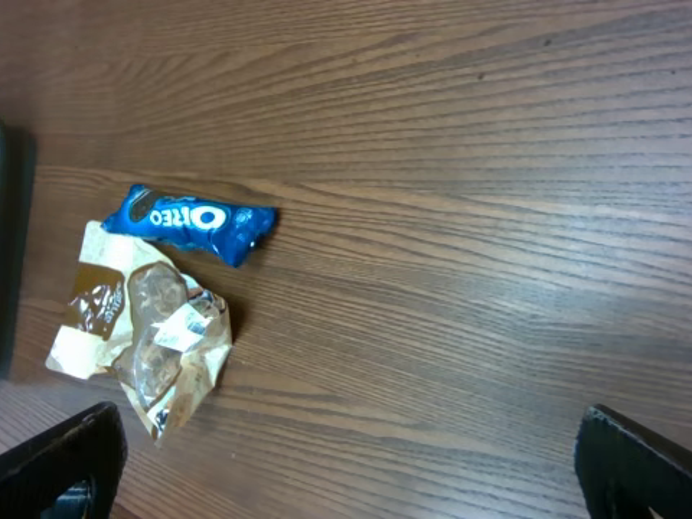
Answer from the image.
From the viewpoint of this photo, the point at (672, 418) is 26.3 centimeters away.
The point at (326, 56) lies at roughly 39.0 centimeters from the camera.
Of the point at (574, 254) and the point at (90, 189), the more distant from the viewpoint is the point at (90, 189).
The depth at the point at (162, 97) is 48.6 centimeters.
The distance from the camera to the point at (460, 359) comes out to 32.3 centimeters.
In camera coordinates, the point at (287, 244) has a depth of 39.8 centimeters.
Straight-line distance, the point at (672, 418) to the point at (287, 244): 29.1 centimeters.
